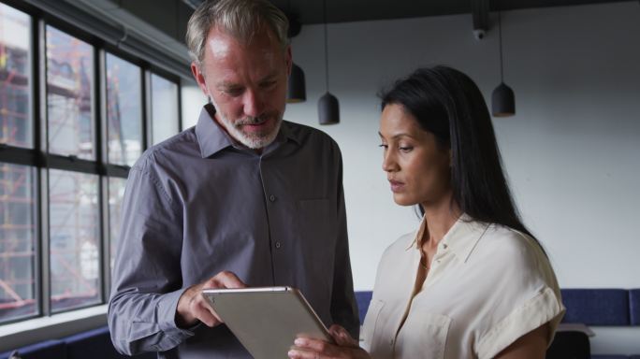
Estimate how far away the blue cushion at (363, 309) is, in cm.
743.4
